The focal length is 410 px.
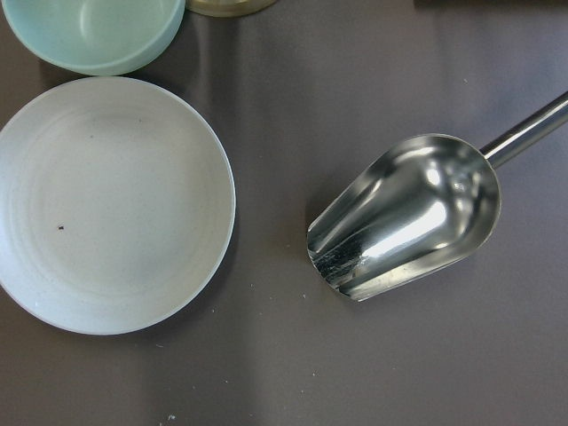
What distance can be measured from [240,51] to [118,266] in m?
0.208

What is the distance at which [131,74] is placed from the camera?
35.0cm

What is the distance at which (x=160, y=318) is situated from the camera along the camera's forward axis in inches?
12.49

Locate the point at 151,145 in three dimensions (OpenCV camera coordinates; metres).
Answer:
(-0.112, -0.056, 0.345)

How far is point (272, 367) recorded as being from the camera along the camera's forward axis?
33.6cm

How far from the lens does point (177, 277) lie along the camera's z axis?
336 millimetres

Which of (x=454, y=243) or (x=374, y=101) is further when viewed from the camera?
(x=374, y=101)

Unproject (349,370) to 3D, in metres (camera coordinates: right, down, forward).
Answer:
(0.052, 0.130, 0.336)

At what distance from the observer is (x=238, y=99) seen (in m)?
0.348

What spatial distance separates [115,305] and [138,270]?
33 millimetres

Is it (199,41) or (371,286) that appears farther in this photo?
(199,41)

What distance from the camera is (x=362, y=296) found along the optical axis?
0.329 meters

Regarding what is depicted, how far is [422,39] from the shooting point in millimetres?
351

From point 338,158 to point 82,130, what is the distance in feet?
0.710

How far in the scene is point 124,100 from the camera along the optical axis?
0.339 m

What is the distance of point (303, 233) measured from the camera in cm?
34.3

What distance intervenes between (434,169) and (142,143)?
23.7 centimetres

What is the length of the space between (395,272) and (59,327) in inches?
10.93

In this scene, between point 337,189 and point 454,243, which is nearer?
point 454,243

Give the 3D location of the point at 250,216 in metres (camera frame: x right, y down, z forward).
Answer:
(-0.029, 0.004, 0.343)
